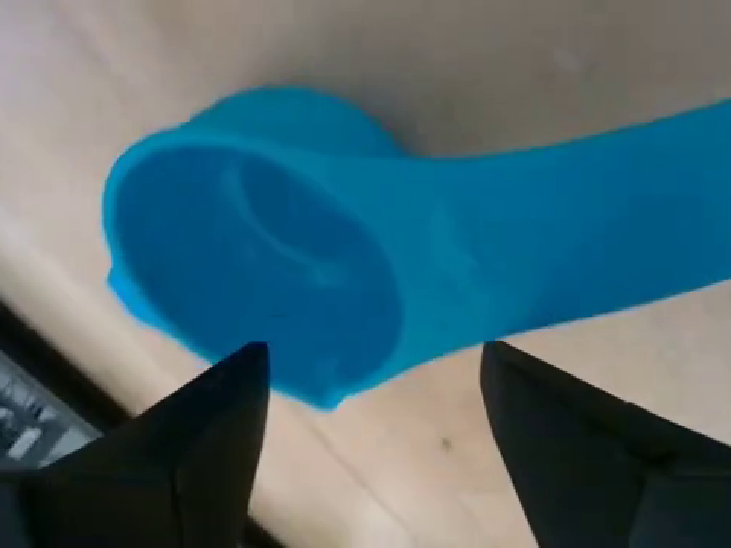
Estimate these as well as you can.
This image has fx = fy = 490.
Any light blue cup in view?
Yes.

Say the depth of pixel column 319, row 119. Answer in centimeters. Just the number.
9.5

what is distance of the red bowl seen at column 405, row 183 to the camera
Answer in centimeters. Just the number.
Not in frame.

